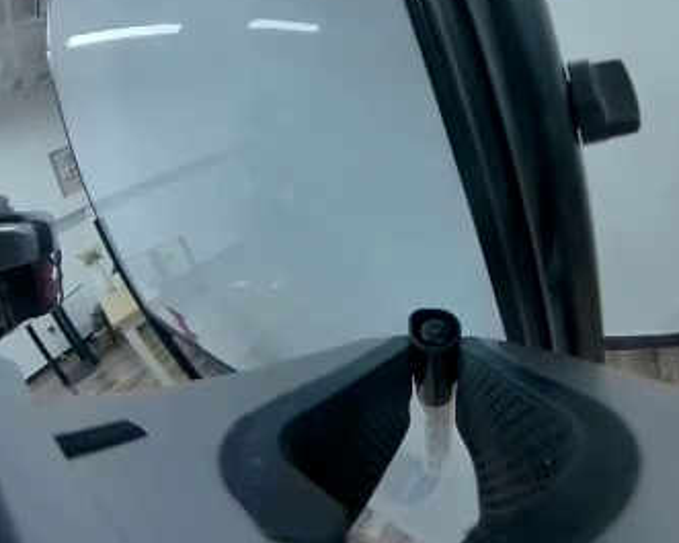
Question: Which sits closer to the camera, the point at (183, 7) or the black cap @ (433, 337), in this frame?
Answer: the black cap @ (433, 337)

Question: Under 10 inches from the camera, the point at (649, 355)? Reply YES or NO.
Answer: NO

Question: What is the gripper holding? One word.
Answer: Marker

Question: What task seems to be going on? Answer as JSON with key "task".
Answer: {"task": "using a marker at a whiteboard"}

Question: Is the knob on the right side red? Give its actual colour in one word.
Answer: Black

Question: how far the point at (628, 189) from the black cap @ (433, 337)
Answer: 38.5 inches

